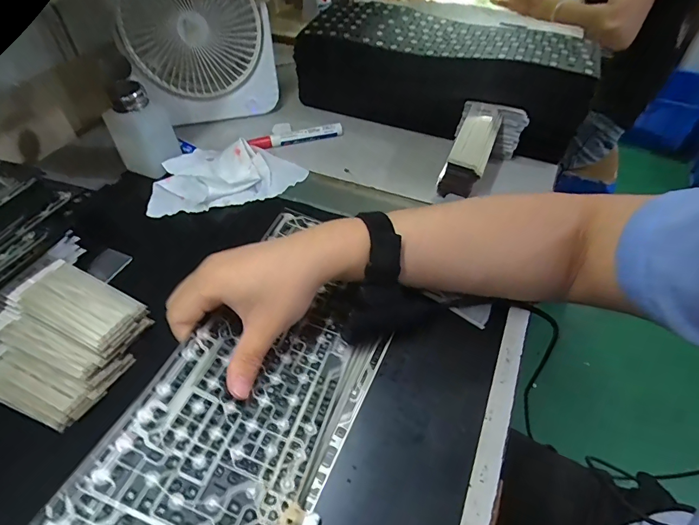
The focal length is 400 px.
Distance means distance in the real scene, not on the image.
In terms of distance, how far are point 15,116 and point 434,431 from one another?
64.2 cm

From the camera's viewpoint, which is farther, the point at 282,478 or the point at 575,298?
the point at 575,298

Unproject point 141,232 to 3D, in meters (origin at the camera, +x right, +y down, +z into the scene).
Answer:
(-0.233, -0.034, 0.447)

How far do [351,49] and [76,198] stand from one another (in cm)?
37.0

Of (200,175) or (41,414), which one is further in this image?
(200,175)

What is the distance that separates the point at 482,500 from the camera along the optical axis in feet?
0.861

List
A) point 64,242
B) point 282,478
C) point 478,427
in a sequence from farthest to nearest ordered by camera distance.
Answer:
point 64,242, point 478,427, point 282,478

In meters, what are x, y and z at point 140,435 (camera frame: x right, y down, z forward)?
(-0.130, 0.107, 0.247)

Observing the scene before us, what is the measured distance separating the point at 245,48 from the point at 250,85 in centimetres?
4.8

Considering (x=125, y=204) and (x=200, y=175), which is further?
(x=200, y=175)

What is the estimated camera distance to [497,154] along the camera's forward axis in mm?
528

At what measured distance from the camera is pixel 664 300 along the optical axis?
0.842 ft

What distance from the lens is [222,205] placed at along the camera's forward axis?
46.2cm

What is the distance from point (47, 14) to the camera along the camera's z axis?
0.536m

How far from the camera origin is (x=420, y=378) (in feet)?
1.044

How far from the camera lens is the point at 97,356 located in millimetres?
313

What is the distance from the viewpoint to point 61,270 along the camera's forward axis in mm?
343

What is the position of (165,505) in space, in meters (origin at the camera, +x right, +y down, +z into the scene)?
(-0.106, 0.141, 0.231)

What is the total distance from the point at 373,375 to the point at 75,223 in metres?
0.330

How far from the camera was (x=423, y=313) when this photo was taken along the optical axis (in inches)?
13.56

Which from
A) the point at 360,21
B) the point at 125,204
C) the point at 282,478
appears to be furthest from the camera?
the point at 360,21

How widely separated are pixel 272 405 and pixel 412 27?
20.52 inches

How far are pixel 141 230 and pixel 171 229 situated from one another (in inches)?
1.25
